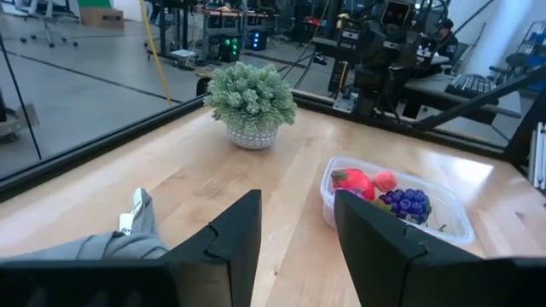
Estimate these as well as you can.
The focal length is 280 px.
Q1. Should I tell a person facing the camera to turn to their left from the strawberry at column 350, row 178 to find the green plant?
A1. No.

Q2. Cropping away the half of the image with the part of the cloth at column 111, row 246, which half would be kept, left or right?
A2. Right.

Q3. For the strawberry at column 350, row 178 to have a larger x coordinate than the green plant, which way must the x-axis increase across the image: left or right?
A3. Right.

